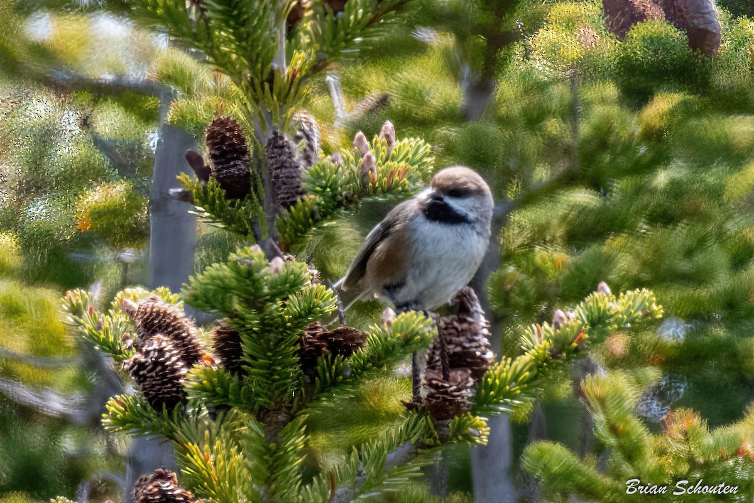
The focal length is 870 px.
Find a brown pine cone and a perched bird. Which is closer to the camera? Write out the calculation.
Brown pine cone: at (463, 337), depth ~ 38.6 cm
Perched bird: at (426, 244), depth ~ 52.5 cm
Comparison: 38.6 < 52.5
Closer to the camera: brown pine cone
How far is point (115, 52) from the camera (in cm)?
77.7
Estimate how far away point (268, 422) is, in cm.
35.3
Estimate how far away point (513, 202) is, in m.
0.748
